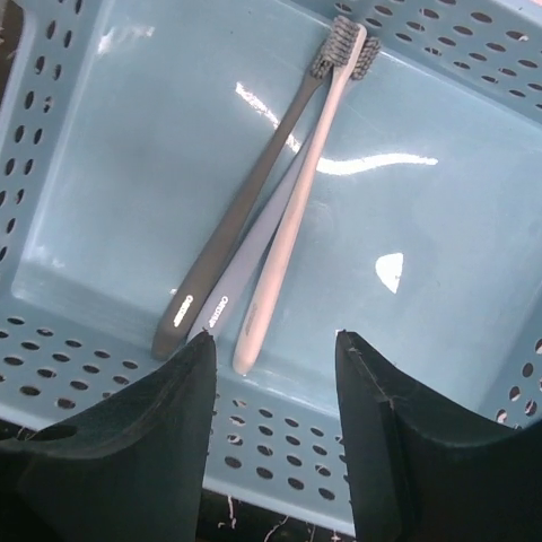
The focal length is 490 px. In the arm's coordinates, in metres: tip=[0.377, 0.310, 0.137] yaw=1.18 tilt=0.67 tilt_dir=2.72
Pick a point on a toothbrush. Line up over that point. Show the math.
Toothbrush: pixel (343, 53)
Where the gripper would land: (260, 266)
Error right in the picture: about 0.039 m
Error up in the picture: about 0.102 m
Picture right, in the arm's axes = (cos(yaw), sin(yaw)) = (cos(1.18), sin(1.18)) = (0.381, 0.925)
Picture up, in the arm's axes = (-sin(yaw), cos(yaw)) = (-0.925, 0.381)
Move = error right * picture right + error up * picture up = 0.039 * (0.381, 0.925) + 0.102 * (-0.925, 0.381) = (-0.079, 0.075) m
New position = tip + move = (0.377, 0.310) + (-0.079, 0.075) = (0.298, 0.385) m
Distance to move = sqrt((-0.079)^2 + 0.075^2) = 0.109 m
Lined up already (within 0.02 m)? 0.109 >= 0.02, so no
